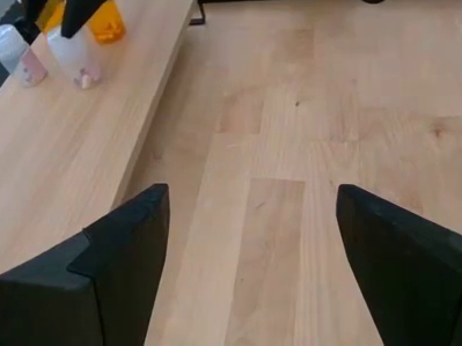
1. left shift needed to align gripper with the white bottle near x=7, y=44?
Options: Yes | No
Yes
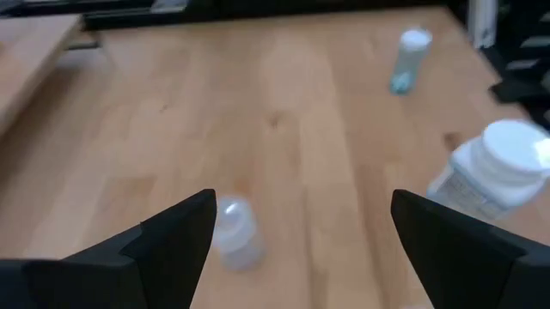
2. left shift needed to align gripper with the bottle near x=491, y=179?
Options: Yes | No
No
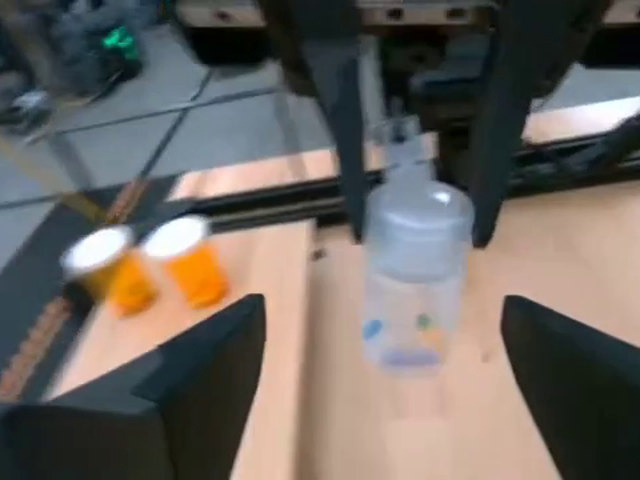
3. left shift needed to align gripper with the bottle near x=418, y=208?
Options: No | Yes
No
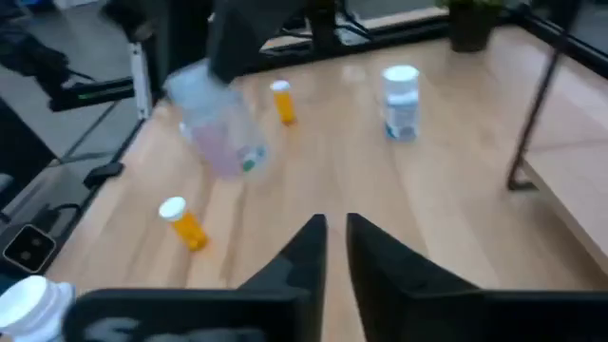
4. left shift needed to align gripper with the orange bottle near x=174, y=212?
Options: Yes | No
Yes
